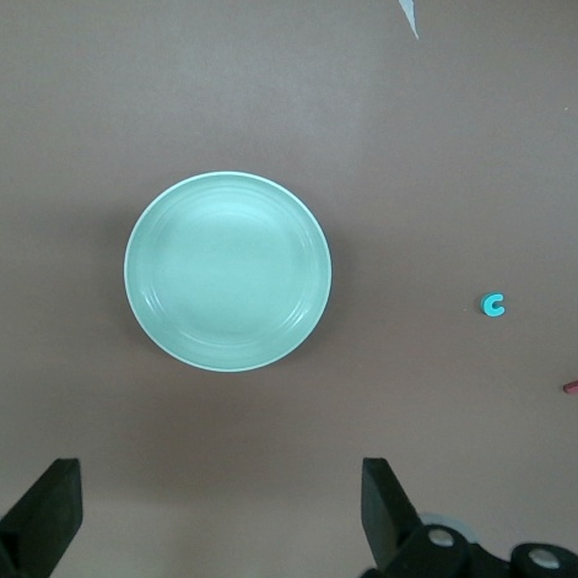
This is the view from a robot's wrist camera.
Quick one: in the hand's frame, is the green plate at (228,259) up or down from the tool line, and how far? up by 64 millimetres
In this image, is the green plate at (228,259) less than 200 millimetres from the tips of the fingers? nope
